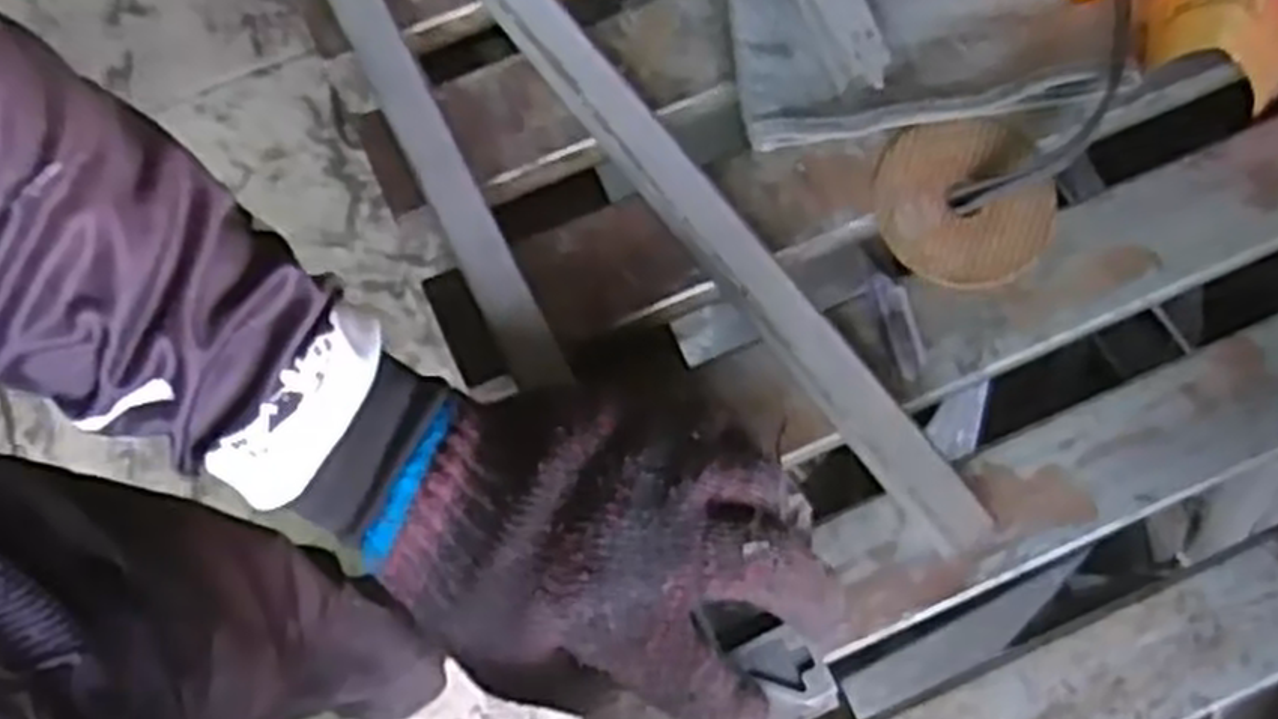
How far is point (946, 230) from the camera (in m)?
0.459
